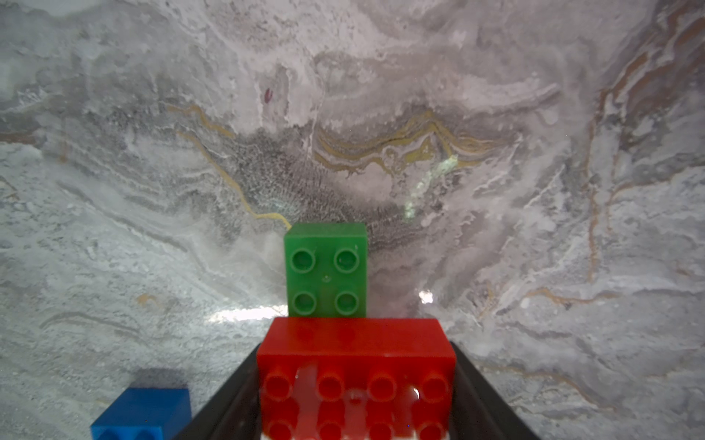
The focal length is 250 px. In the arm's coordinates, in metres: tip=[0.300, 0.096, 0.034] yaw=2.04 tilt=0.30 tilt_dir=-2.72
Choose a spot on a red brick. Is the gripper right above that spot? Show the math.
Red brick: at (356, 385)
Where the gripper would land: (354, 356)
Offset right in the image ≈ 0.001 m
Offset up in the image ≈ 0.004 m
Image right, in the arm's axes = (cos(yaw), sin(yaw)) = (cos(2.04), sin(2.04)) = (-0.452, 0.892)
Image up, in the arm's axes = (-sin(yaw), cos(yaw)) = (-0.892, -0.452)
Move = offset right × image right + offset up × image up = 0.001 × (-0.452, 0.892) + 0.004 × (-0.892, -0.452) = (-0.004, -0.001) m
New position = tip + move = (0.300, 0.096) + (-0.004, -0.001) = (0.296, 0.095) m
Distance to move = √((-0.004)² + (-0.001)²) = 0.004 m
Lined up (within 0.02 m)? 0.004 < 0.02, so yes
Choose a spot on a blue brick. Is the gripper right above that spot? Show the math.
Blue brick: at (141, 413)
Where the gripper would land: (354, 356)
Offset right in the image ≈ -0.100 m
Offset up in the image ≈ -0.040 m
Image right, in the arm's axes = (cos(yaw), sin(yaw)) = (cos(2.04), sin(2.04)) = (-0.452, 0.892)
Image up, in the arm's axes = (-sin(yaw), cos(yaw)) = (-0.892, -0.452)
Move = offset right × image right + offset up × image up = -0.100 × (-0.452, 0.892) + (-0.040) × (-0.892, -0.452) = (0.081, -0.071) m
New position = tip + move = (0.300, 0.096) + (0.081, -0.071) = (0.381, 0.025) m
Distance to move = √(0.081² + (-0.071)²) = 0.108 m
Lined up (within 0.02 m)? 0.108 ≥ 0.02, so no
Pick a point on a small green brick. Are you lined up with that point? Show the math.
Small green brick: at (326, 270)
Where the gripper would land: (354, 356)
Offset right in the image ≈ -0.011 m
Offset up in the image ≈ 0.031 m
Image right, in the arm's axes = (cos(yaw), sin(yaw)) = (cos(2.04), sin(2.04)) = (-0.452, 0.892)
Image up, in the arm's axes = (-sin(yaw), cos(yaw)) = (-0.892, -0.452)
Move = offset right × image right + offset up × image up = -0.011 × (-0.452, 0.892) + 0.031 × (-0.892, -0.452) = (-0.023, -0.024) m
New position = tip + move = (0.300, 0.096) + (-0.023, -0.024) = (0.277, 0.072) m
Distance to move = √((-0.023)² + (-0.024)²) = 0.033 m
Lined up (within 0.02 m)? 0.033 ≥ 0.02, so no
